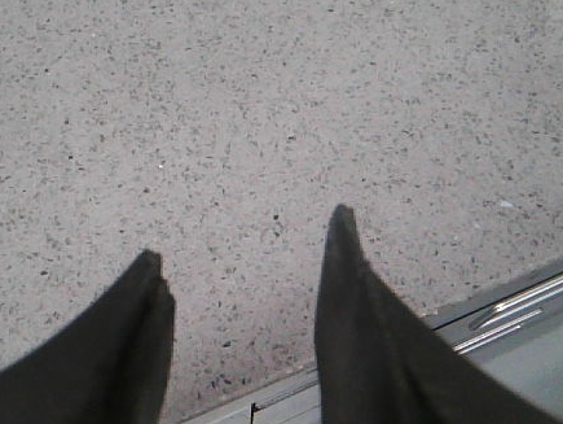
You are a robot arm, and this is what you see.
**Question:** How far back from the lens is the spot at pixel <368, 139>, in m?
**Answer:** Roughly 0.302 metres from the viewpoint.

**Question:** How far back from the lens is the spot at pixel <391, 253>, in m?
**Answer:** Roughly 0.280 metres from the viewpoint.

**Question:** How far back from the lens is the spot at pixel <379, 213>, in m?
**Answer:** Roughly 0.287 metres from the viewpoint.

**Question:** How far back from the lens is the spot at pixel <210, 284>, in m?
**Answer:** Roughly 0.271 metres from the viewpoint.

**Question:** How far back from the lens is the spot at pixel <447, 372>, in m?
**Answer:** Roughly 0.082 metres from the viewpoint.

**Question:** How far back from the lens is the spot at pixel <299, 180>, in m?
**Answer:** Roughly 0.292 metres from the viewpoint.

